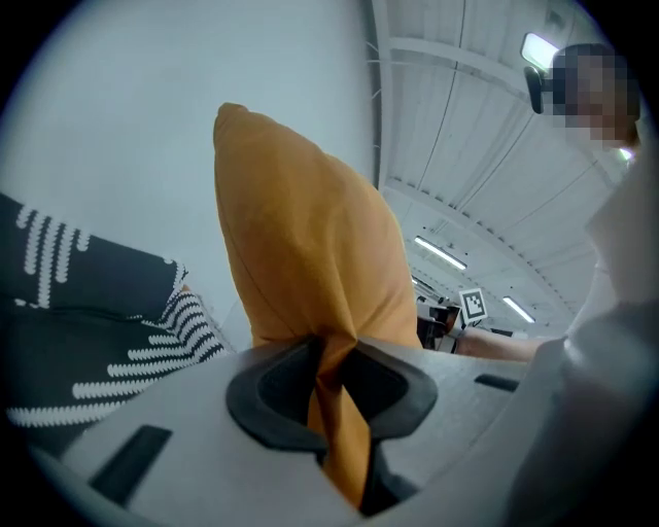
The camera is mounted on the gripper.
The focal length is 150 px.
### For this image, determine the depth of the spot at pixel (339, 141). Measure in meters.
Close to 1.2 meters.

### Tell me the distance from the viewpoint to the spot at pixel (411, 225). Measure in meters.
3.3 meters or so.

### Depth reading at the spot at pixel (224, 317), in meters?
About 1.1 meters.

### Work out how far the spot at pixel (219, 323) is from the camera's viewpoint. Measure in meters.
Estimated at 1.1 meters.

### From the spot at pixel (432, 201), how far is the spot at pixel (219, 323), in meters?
3.2 meters

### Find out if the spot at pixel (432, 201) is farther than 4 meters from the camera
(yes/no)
no

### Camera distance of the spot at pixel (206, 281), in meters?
I'd say 0.8 meters.

